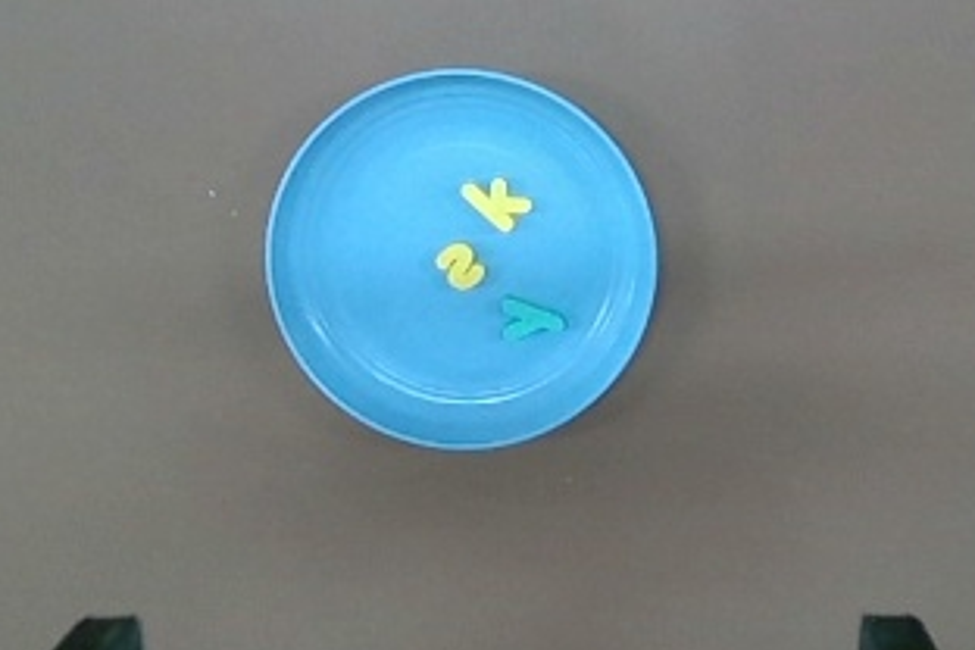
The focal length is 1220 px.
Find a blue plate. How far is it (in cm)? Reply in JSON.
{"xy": [464, 226], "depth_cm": 62.9}
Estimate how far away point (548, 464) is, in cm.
65.8
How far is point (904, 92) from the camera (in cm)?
62.6
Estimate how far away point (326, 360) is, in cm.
62.7
